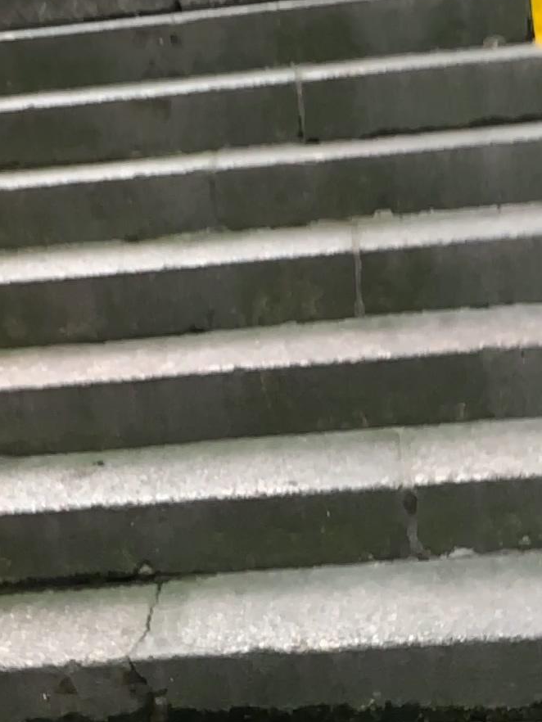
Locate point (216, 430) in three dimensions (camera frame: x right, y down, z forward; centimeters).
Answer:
(-11, 14, 270)

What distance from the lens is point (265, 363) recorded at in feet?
9.09

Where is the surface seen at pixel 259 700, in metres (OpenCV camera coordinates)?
(-0.02, 0.58, 2.24)

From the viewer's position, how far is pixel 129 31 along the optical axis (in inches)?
150

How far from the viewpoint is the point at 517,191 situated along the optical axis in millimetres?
3098

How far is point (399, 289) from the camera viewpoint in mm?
2928

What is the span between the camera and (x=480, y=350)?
2735mm

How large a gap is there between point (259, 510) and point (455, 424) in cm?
45

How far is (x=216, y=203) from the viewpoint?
10.6 feet

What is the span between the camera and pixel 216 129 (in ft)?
11.4

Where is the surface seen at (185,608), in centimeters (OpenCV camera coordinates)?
(-15, 45, 235)

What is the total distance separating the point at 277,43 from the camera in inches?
147

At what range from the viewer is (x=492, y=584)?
235 cm
